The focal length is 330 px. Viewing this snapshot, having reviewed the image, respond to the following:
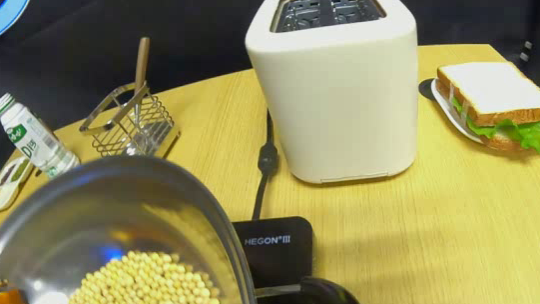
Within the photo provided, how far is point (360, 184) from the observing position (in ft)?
0.964

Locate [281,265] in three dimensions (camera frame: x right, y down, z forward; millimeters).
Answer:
(7, 85, 202)

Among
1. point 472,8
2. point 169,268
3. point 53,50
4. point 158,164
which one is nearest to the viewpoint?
point 158,164

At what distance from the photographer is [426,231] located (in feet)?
0.765

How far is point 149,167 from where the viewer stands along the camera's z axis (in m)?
0.187

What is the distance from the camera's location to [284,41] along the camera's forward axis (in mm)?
205

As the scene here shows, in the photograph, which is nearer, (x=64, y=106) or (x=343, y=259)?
(x=343, y=259)

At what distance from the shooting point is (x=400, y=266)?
0.218 m

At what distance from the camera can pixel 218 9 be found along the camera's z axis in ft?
1.984

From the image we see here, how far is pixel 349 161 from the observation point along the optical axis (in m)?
0.272

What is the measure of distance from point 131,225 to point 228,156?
18.5cm

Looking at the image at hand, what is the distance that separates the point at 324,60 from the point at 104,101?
0.349 meters

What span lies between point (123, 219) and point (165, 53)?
568 mm

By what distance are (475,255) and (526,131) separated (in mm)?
145

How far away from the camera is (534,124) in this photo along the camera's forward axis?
0.763ft

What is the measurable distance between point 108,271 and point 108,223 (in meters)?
0.044

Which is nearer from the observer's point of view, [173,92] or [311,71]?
[311,71]

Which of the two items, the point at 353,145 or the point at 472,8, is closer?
the point at 353,145

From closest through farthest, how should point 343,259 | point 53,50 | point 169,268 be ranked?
point 169,268
point 343,259
point 53,50

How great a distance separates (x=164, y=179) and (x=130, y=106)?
241mm

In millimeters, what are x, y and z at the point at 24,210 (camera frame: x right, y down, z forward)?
(-202, 42, 201)

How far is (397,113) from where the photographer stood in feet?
0.761

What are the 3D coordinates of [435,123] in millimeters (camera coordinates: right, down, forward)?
(182, -42, 324)
